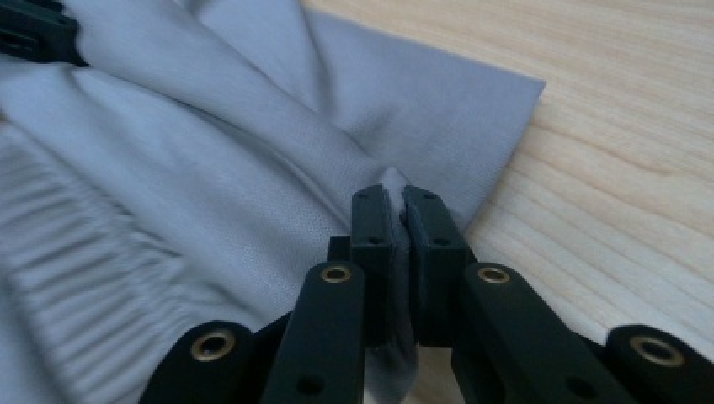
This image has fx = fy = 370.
Input: The grey garment located at (253,135) closer than 6cm to the lens? Write 1 for yes and 0 for no.
Output: 0
Input: The point at (662,308) closer than 4.5cm to the lens? Write 1 for yes and 0 for no.
Output: 0
Input: The point at (239,132) closer than 30cm to the lens? Write 1 for yes and 0 for no.
Output: 1
Input: The point at (293,73) closer than 6.8cm to the lens? Write 1 for yes and 0 for no.
Output: 0
Input: The point at (620,113) closer than 30cm to the lens? Write 1 for yes and 0 for no.
Output: 1
